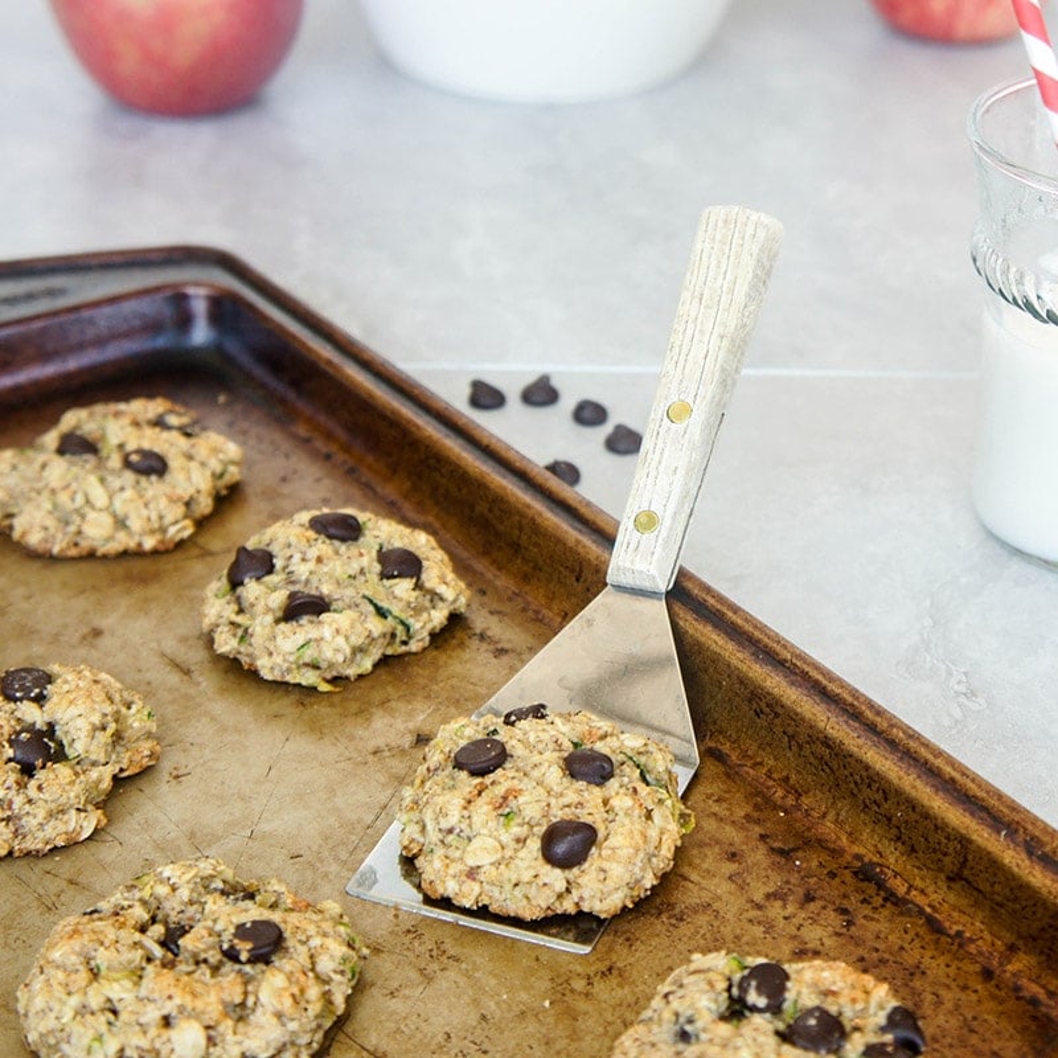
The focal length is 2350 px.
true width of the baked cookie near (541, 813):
6.2 centimetres
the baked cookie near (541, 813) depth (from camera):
49.3 centimetres
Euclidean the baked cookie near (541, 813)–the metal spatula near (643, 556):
6.7 centimetres
